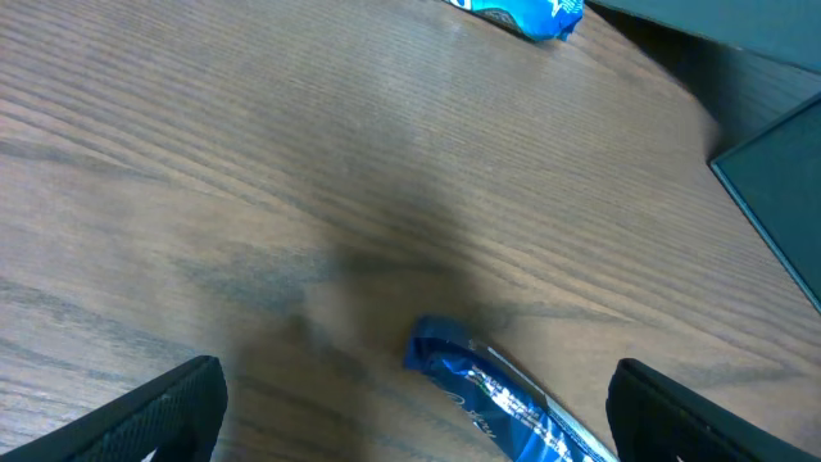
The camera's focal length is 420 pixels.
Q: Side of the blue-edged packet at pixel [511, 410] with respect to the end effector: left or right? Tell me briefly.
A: Right!
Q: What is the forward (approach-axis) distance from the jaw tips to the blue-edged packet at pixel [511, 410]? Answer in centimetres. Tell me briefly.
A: 5.8 centimeters more.
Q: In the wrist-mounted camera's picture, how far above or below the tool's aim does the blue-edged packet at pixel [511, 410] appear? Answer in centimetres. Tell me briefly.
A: Just 7.7 centimeters down.
